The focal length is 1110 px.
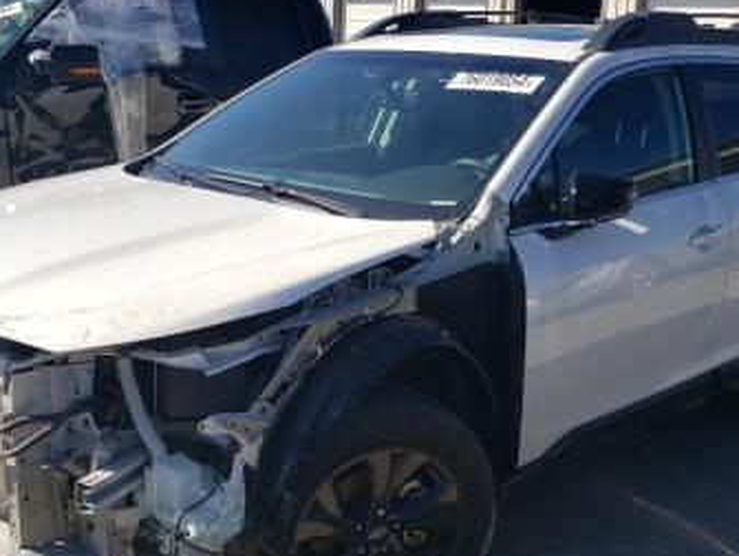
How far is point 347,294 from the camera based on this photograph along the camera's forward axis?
310 cm

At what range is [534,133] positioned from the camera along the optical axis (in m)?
3.63

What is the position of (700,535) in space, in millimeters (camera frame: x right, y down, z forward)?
(1252, 972, 4127)

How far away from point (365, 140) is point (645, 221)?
105 cm

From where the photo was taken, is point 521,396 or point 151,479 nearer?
point 151,479

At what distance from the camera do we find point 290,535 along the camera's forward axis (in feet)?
9.56

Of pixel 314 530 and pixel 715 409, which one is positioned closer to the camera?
pixel 314 530

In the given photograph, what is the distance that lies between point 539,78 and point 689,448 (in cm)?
203

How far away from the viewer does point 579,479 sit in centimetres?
455

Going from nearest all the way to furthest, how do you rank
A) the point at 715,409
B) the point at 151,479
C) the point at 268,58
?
1. the point at 151,479
2. the point at 715,409
3. the point at 268,58

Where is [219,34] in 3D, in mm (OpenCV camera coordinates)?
(-928, -1511, 6941)

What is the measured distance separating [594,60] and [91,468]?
7.26ft

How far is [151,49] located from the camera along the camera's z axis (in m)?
6.63

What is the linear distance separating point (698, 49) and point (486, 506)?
7.04 feet

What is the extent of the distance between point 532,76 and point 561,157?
1.19ft

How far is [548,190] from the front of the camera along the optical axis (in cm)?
360

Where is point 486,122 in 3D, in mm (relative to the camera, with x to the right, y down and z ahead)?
(401, -531, 3788)

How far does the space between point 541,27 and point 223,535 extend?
2763mm

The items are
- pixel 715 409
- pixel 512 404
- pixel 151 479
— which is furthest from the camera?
pixel 715 409

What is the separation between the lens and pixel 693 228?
4.09 m

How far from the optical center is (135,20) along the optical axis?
662 cm

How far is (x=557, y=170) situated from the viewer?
365cm

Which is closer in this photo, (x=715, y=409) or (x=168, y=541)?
(x=168, y=541)
